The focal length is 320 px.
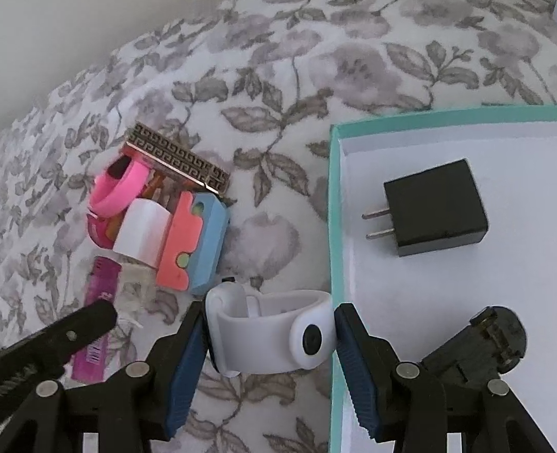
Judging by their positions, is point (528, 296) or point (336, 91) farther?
point (336, 91)

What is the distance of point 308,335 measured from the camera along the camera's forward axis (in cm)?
9.1

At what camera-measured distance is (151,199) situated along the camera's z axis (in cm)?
22.5

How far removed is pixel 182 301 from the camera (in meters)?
0.214

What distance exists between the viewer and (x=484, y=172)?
169mm

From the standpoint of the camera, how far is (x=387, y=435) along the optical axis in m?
0.059

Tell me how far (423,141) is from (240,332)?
16.8 cm

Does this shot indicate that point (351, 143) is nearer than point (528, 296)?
No

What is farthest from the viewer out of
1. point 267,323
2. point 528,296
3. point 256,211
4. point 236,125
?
point 236,125

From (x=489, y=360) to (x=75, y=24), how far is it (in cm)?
66.2

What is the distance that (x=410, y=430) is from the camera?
52 millimetres

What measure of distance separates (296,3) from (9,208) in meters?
0.525

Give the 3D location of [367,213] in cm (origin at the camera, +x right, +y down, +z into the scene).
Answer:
(5.4, -0.8, 18.8)

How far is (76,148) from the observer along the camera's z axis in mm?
345

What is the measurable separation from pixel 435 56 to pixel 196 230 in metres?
0.233

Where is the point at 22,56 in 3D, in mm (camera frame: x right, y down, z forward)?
(-511, -344, 413)

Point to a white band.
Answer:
(269, 329)

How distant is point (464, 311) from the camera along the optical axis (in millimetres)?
150
